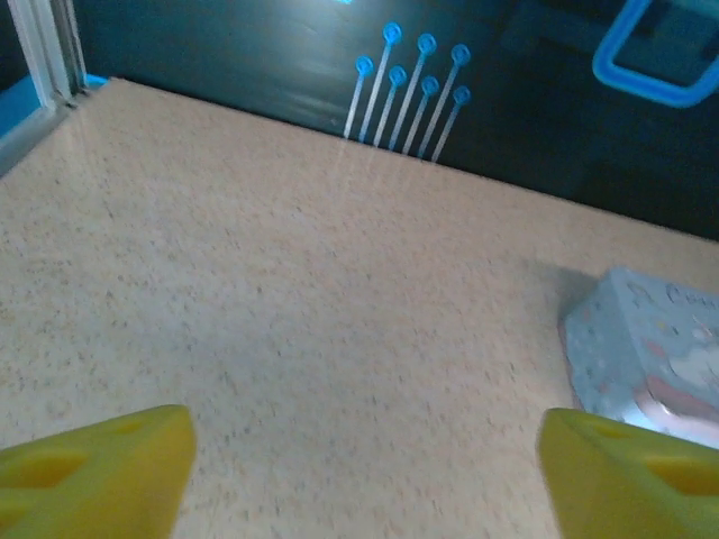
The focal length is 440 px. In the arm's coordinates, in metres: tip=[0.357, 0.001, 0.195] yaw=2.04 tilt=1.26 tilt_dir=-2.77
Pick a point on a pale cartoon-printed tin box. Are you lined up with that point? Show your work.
Pale cartoon-printed tin box: pixel (640, 339)
Going straight down, the gripper lands: below the image
Offset right in the image ≈ 0.228 m
Offset up in the image ≈ 0.136 m
Image right, in the arm's axes = (cos(yaw), sin(yaw)) = (cos(2.04), sin(2.04)) = (-0.452, 0.892)
Image up, in the arm's axes = (-sin(yaw), cos(yaw)) = (-0.892, -0.452)
Move = offset right * image right + offset up * image up = 0.228 * (-0.452, 0.892) + 0.136 * (-0.892, -0.452) = (-0.224, 0.142) m
Goal = tip + move = (0.357, 0.001) + (-0.224, 0.142) = (0.133, 0.143) m
Distance to move = sqrt((-0.224)^2 + 0.142^2) = 0.265 m
Lined up (within 0.02 m)? 0.265 >= 0.02, so no
